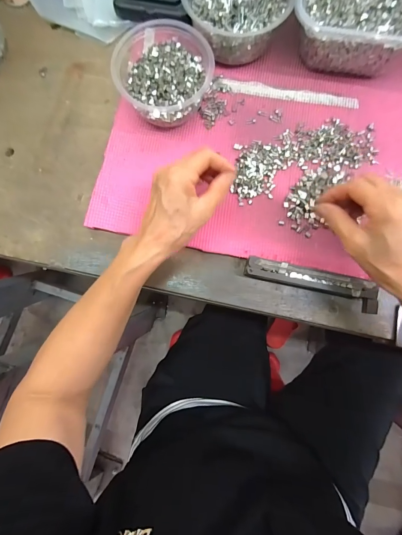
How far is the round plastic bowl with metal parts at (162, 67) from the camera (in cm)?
35.3
